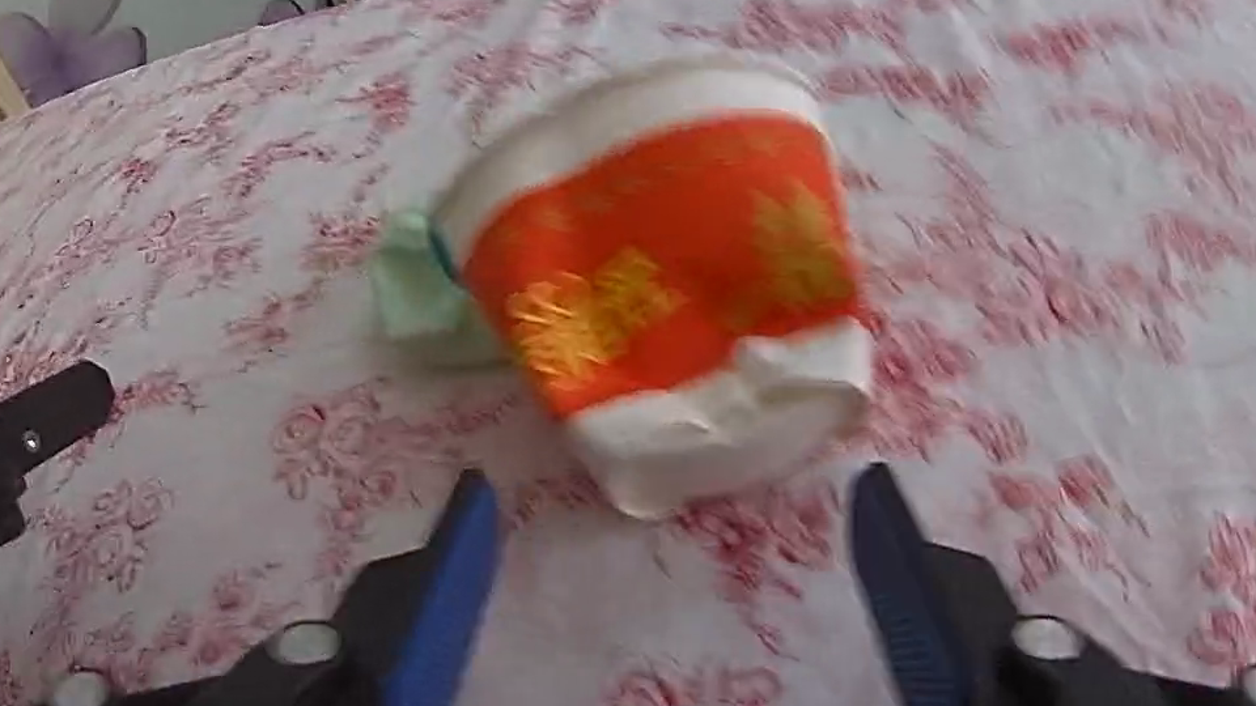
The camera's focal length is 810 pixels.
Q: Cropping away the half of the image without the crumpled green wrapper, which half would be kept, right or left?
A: left
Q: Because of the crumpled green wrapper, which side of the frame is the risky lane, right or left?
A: left
